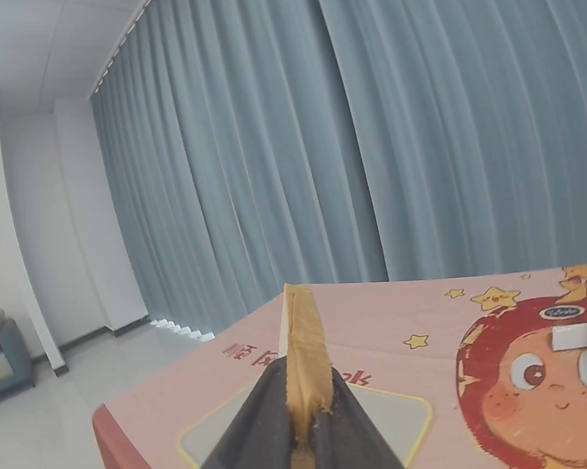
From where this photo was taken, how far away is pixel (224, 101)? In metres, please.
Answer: 1.50
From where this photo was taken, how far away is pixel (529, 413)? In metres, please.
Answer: 0.20
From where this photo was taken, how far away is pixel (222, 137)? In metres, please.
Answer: 1.58
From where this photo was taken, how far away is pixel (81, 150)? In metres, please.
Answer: 2.85
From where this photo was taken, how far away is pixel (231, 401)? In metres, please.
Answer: 0.37
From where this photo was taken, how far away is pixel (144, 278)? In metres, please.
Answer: 2.99
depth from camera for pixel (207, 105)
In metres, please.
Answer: 1.57
